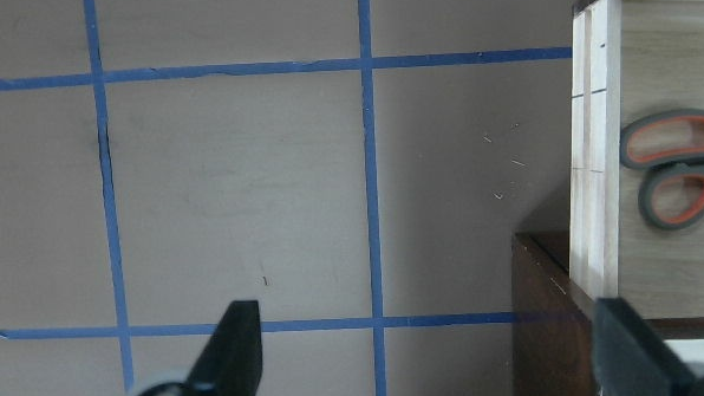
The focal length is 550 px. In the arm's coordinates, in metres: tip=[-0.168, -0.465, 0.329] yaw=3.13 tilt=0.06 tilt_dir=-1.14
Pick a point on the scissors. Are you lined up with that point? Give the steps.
Scissors: at (693, 157)
Spot straight below the gripper: (405, 199)
Offset right in the picture ≈ 0.193 m
Offset up in the picture ≈ 0.043 m
Picture right, in the arm's axes = (cos(yaw), sin(yaw)) = (cos(3.13), sin(3.13)) = (-1.000, 0.012)
Picture up, in the arm's axes = (-sin(yaw), cos(yaw)) = (-0.012, -1.000)
Move = offset right × picture right + offset up × picture up = 0.193 × (-1.000, 0.012) + 0.043 × (-0.012, -1.000) = (-0.194, -0.041) m
Target = tip + move = (-0.168, -0.465) + (-0.194, -0.041) = (-0.362, -0.506) m
Length of the move = √((-0.194)² + (-0.041)²) = 0.198 m
Lined up (within 0.02 m)? 0.198 ≥ 0.02, so no
